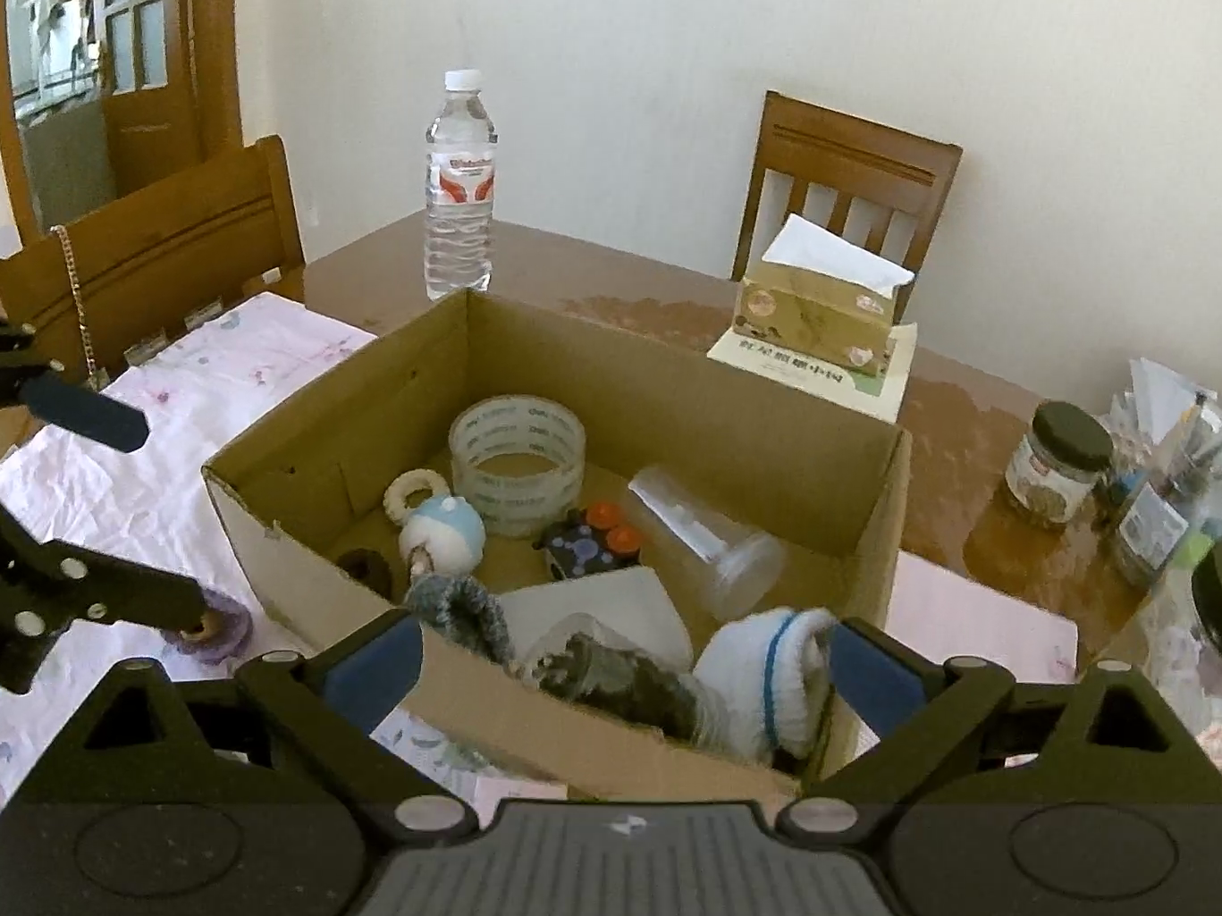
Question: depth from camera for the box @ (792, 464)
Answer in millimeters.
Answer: Around 375 mm

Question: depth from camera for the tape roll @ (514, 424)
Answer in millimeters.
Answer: Around 427 mm

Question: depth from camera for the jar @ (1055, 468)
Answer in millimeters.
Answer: Around 416 mm

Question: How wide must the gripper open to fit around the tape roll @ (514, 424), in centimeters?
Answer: Around 7.5 cm

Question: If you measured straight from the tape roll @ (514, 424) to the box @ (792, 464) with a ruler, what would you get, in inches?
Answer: Around 7.0 in

